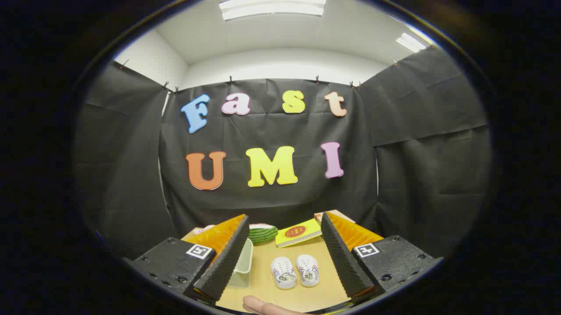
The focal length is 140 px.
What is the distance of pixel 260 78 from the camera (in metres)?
1.161

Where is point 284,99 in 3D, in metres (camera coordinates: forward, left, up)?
(1.103, -0.002, 0.588)

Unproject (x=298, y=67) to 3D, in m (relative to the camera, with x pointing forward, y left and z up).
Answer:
(1.220, -0.151, 1.150)

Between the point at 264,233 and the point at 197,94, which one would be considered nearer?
the point at 264,233

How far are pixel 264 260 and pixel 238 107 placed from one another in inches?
48.23

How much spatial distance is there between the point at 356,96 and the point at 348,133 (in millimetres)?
522

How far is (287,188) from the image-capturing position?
0.999 m

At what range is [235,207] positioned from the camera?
0.928 meters

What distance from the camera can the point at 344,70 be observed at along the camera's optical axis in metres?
1.278

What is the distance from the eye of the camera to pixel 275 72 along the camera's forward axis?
1187 millimetres

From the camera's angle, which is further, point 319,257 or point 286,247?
point 286,247

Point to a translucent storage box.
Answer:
(243, 265)

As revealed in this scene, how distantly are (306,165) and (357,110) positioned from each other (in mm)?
787

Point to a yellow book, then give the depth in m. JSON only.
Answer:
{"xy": [298, 233], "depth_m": 0.701}

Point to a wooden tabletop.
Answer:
(262, 280)

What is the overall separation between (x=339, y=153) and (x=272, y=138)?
1.794ft

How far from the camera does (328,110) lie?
112.3cm

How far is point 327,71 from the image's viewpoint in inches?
48.96

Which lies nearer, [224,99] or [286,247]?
[286,247]

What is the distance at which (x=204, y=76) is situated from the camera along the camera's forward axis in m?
1.138
